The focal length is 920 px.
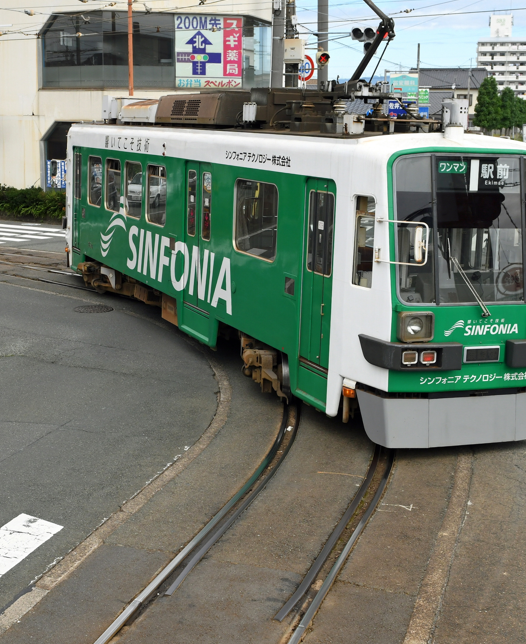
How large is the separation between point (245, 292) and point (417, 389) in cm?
286

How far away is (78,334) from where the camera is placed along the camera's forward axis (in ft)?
44.7

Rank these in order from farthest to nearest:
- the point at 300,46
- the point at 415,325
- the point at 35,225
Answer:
1. the point at 35,225
2. the point at 300,46
3. the point at 415,325

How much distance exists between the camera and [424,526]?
22.7 feet

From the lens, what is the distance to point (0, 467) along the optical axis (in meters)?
8.13

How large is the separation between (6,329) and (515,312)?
27.8 feet

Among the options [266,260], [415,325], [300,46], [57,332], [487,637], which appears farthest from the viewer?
[300,46]

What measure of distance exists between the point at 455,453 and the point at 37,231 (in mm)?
22566

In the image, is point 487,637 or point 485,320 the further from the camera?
point 485,320

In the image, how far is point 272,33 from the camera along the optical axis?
65.8 feet

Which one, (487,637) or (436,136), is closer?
(487,637)

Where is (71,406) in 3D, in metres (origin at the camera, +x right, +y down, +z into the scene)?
(-2.07, 0.91, 9.96)

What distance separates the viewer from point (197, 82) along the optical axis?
34.6 m

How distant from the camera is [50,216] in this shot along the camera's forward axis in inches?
1261

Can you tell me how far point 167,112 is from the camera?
1320cm

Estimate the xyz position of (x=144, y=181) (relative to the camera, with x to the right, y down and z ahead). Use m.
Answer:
(-1.72, -2.04, 13.36)

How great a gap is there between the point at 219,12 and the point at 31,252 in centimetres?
1526

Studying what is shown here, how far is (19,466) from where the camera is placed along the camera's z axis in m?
8.16

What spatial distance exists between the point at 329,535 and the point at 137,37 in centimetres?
3046

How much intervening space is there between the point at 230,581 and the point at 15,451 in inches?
128

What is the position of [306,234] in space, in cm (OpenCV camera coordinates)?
(42, -84, 876)

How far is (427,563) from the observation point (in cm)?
633

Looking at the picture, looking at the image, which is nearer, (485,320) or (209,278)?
(485,320)
